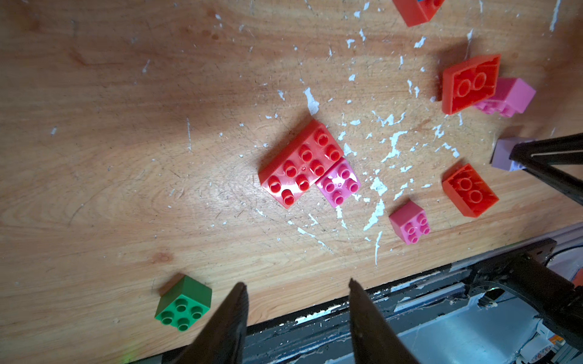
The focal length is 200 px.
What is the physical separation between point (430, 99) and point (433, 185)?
95 millimetres

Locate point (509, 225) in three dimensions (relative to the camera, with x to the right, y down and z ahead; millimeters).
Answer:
(331, 72, 314)

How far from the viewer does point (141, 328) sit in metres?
0.20

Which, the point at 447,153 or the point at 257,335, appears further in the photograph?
the point at 257,335

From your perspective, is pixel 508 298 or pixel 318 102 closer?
pixel 318 102

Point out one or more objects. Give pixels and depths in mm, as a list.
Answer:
- long red eight-stud brick (295, 164): 154 mm
- overturned pink brick (508, 98): 174 mm
- square pink four-stud brick (339, 182): 172 mm
- loose pink brick (410, 221): 216 mm
- small green studded plastic brick (182, 303): 170 mm
- scuffed wooden tabletop (94, 157): 133 mm

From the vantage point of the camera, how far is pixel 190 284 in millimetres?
183

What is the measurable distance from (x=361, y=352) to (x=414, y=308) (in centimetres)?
33.5

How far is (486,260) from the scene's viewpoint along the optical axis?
0.34 m

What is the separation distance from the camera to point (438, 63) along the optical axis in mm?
177

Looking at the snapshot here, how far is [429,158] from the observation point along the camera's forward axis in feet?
0.71

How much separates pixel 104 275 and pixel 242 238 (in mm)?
111

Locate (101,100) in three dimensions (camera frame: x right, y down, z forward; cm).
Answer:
(-11.7, -4.3, 12.3)

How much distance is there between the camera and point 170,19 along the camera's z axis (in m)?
0.12

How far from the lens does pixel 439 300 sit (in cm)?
34.3

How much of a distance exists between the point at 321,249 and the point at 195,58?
0.19m

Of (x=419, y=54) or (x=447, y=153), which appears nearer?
(x=419, y=54)

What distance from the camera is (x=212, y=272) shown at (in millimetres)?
193
